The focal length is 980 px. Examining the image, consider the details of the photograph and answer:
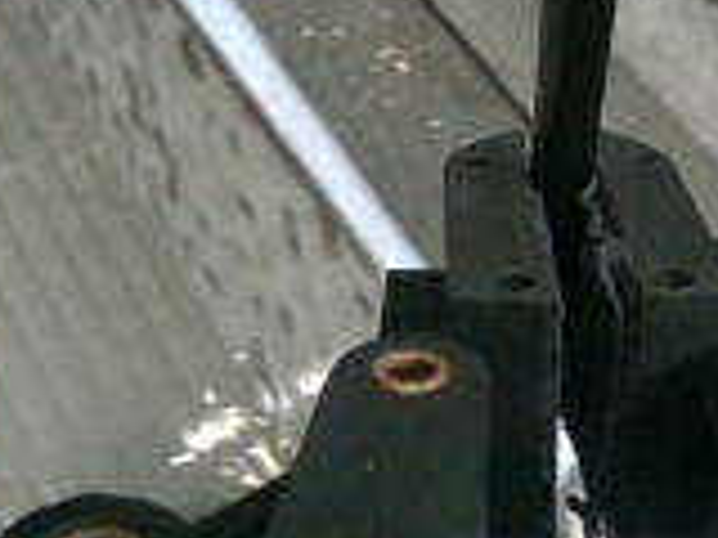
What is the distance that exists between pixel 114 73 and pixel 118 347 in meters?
0.081

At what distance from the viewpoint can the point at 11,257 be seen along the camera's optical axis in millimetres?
275

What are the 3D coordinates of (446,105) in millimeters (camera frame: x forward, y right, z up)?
(277, 26, 47)

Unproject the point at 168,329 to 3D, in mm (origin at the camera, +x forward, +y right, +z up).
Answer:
(273, -51, -16)

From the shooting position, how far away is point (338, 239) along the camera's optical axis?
214 mm

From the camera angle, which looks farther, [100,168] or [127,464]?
[100,168]

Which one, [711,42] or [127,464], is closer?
[127,464]

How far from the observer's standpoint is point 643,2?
0.390 meters

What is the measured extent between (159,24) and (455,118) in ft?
0.276

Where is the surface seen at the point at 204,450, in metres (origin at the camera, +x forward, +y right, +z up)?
(0.255, -0.038, -0.045)

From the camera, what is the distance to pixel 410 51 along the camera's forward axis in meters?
0.283

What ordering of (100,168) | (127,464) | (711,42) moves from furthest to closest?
(711,42), (100,168), (127,464)

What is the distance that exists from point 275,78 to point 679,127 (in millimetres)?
166

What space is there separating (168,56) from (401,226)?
0.317ft

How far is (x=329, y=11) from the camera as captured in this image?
1.035 feet

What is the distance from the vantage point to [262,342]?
0.261m

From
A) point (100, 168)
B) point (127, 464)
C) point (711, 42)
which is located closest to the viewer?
point (127, 464)

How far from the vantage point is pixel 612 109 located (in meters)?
0.385

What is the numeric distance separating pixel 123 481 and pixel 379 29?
0.484 ft

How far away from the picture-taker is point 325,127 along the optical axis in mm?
337

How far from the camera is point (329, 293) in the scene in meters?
0.225

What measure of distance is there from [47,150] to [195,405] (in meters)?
0.095
